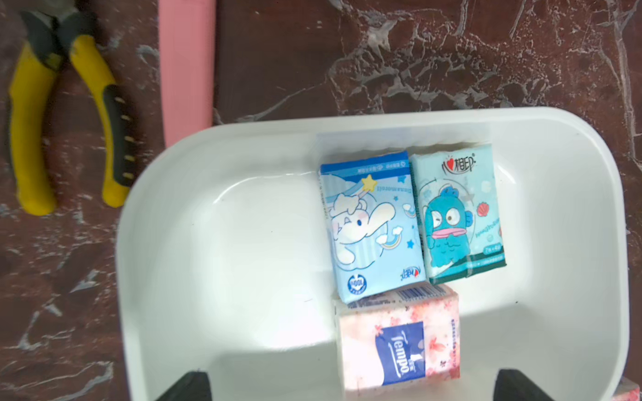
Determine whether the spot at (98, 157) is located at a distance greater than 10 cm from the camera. yes
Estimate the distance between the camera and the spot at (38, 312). 19 cm from the camera.
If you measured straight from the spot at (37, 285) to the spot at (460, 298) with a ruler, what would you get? approx 26 cm
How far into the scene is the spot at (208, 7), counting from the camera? Roughly 18 cm from the viewpoint.
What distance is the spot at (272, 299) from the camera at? Roughly 20 cm from the viewpoint.
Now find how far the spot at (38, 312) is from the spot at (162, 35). They're about 16 cm apart.
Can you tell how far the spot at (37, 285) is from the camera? The depth is 19 cm.
